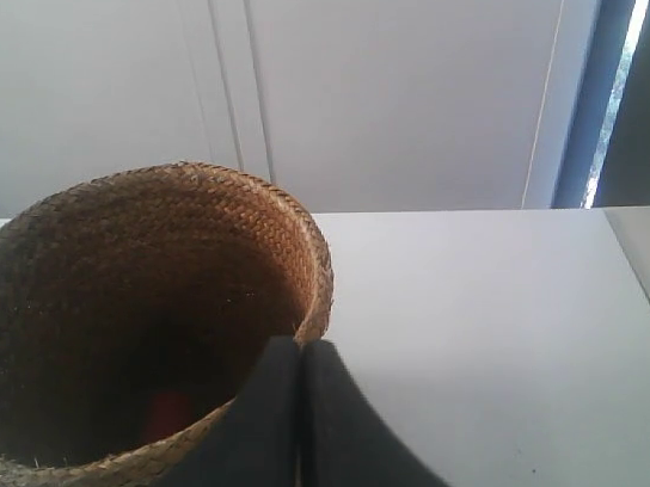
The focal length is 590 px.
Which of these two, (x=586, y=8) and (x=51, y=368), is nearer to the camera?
(x=51, y=368)

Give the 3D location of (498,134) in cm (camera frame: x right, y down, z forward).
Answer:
(33.7, -21.3, 115.7)

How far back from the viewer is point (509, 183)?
123.8cm

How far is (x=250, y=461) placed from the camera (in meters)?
0.07

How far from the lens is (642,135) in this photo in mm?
1011

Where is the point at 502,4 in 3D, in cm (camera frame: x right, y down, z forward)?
(29.4, -39.8, 98.8)

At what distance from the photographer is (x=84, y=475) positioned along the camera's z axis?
283mm

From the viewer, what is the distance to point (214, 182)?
1.494 feet

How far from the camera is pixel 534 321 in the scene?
63.2 cm

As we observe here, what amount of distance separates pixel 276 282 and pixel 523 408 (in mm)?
263

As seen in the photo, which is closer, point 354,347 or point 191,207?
point 191,207

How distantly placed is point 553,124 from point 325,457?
3.869 feet

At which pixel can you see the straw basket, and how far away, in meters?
(99, 312), 0.499 meters

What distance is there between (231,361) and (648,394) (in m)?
0.39

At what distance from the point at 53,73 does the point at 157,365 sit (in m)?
0.79

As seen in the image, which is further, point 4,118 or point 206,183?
point 4,118

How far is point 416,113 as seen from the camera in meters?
1.13

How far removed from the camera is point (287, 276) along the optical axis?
0.46m
